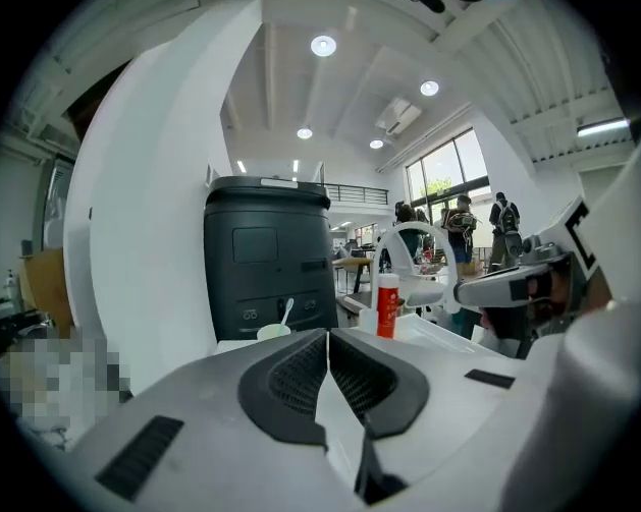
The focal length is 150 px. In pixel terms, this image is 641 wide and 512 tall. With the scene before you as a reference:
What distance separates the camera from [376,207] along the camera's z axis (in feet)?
20.725

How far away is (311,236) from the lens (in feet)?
2.019

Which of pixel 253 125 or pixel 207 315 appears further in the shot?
pixel 253 125

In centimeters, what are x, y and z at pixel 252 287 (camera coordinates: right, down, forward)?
(-24.0, 11.2, 51.2)

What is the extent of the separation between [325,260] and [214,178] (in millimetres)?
1967

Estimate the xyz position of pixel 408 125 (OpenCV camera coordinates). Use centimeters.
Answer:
(319.4, -478.8, 412.4)

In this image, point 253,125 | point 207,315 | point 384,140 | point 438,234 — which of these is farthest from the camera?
point 384,140

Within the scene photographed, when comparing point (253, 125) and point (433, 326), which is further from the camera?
point (253, 125)

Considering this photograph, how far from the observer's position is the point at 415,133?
4021mm

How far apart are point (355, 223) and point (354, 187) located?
4.810ft

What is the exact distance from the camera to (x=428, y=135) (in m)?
3.714

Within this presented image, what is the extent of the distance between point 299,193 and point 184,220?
1.243 feet

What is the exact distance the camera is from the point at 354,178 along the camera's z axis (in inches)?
226.52

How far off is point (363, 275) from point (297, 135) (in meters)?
5.697

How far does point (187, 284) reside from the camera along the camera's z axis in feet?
1.020

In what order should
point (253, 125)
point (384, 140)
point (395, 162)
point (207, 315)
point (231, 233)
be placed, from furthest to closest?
point (395, 162)
point (384, 140)
point (253, 125)
point (231, 233)
point (207, 315)

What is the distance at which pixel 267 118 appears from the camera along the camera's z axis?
3.947 meters

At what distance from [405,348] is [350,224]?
639.0 cm

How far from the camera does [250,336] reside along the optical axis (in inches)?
19.87

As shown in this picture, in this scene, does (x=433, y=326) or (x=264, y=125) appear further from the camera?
(x=264, y=125)

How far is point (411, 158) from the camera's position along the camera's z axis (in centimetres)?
497.5

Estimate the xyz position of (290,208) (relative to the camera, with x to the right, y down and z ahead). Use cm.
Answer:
(-11.4, -18.4, 57.0)

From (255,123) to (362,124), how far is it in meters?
3.808
